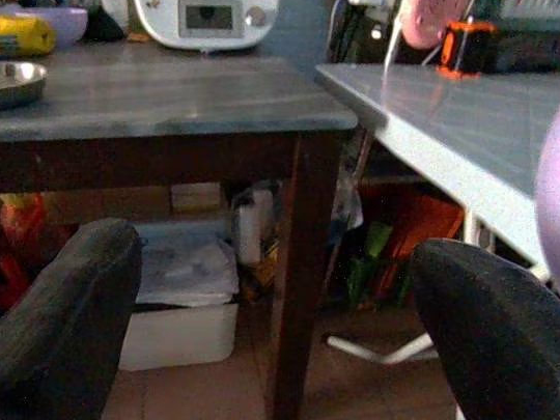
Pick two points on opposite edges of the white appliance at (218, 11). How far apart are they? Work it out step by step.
Real size: about 26.4 cm
Edges: (138, 11), (277, 11)
Apparent size = 277 - 138 = 139 px
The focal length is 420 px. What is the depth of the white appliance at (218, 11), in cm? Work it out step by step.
Distance = focal length * real size / apparent size = 420 * 26.4 / 139 = 79.8 cm
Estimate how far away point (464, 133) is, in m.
0.473
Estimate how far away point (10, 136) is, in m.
0.455
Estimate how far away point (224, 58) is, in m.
0.783
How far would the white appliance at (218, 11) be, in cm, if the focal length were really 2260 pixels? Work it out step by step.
Distance = focal length * real size / apparent size = 2260 * 26.4 / 139 = 429.2 cm
